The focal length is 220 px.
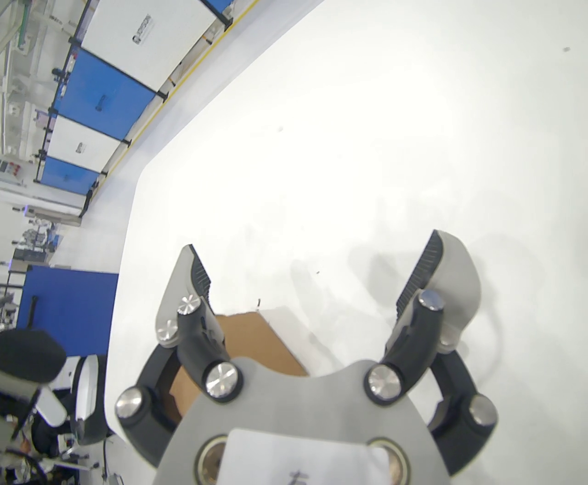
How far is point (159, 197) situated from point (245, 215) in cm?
31.2

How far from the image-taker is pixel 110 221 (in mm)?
3223

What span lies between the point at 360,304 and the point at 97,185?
6009 mm

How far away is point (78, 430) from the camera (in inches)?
48.29

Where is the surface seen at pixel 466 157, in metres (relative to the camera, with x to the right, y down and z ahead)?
(0.112, -0.051, 0.150)

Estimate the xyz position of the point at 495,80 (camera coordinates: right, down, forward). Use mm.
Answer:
(136, -107, 149)

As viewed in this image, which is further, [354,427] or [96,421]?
[96,421]

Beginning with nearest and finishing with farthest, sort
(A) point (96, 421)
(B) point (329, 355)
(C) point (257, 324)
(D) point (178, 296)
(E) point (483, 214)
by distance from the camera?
1. (D) point (178, 296)
2. (E) point (483, 214)
3. (B) point (329, 355)
4. (C) point (257, 324)
5. (A) point (96, 421)

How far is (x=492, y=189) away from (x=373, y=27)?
8.33 inches

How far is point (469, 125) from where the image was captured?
15.4cm

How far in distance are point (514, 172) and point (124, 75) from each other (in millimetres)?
4110

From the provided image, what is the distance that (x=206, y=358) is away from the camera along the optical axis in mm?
64

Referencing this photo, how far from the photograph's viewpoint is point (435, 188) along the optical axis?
157mm

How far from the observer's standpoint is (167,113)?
2859mm

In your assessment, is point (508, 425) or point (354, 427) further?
point (508, 425)

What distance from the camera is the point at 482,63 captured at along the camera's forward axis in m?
0.156

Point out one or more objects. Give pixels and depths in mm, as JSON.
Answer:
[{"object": "blue cabinet", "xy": [69, 304], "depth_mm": 935}, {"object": "white table", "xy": [368, 115], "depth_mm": 205}, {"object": "brown carton", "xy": [253, 340], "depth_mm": 174}]

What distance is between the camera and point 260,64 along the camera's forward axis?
0.337m
